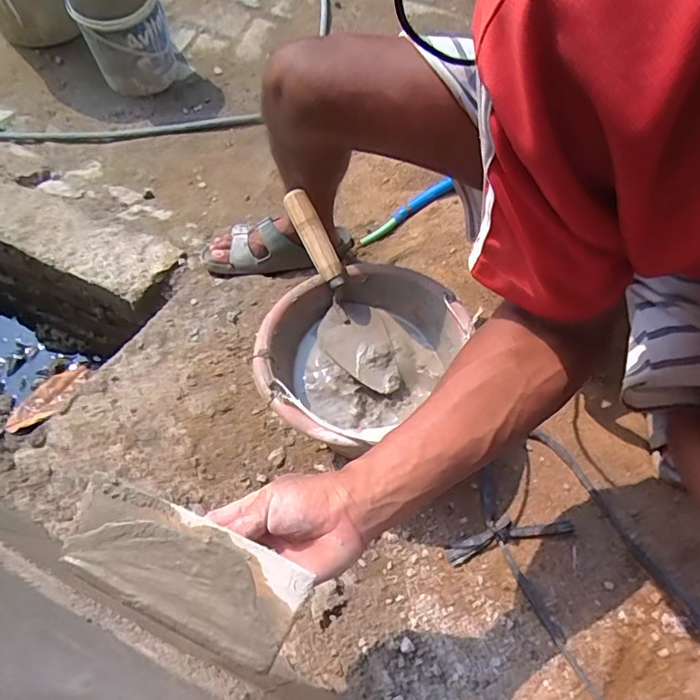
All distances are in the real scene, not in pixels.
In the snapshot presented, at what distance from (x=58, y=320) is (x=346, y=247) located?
0.686m

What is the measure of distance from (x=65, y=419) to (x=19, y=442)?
0.530 meters

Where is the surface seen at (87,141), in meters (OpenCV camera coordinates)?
(-0.554, -0.442, 1.066)

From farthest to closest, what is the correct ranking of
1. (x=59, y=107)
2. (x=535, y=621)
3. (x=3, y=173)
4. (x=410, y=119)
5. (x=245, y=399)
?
1. (x=59, y=107)
2. (x=3, y=173)
3. (x=245, y=399)
4. (x=535, y=621)
5. (x=410, y=119)

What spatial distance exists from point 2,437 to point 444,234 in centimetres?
101.9

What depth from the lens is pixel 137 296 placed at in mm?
823

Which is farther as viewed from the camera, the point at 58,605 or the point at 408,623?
the point at 408,623

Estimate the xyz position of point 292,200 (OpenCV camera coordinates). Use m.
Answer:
(-0.068, -0.178, 0.602)

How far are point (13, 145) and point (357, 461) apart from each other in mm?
1066

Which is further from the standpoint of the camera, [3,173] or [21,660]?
[3,173]

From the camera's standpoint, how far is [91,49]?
102.8cm

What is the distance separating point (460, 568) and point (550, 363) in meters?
0.313

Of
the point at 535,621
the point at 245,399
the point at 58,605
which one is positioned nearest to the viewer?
the point at 58,605

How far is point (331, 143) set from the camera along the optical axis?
502mm

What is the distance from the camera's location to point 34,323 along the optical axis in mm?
1184

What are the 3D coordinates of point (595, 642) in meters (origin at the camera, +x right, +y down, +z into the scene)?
(0.260, 0.310, 0.534)

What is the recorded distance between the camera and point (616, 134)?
21.3 centimetres

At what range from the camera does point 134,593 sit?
0.344 metres

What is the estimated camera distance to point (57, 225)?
890mm

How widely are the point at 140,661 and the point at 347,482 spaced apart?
22.4 cm

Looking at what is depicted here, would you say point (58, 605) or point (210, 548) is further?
point (58, 605)

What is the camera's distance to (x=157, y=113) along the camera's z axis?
109.0cm

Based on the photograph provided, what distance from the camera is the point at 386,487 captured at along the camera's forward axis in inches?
14.49
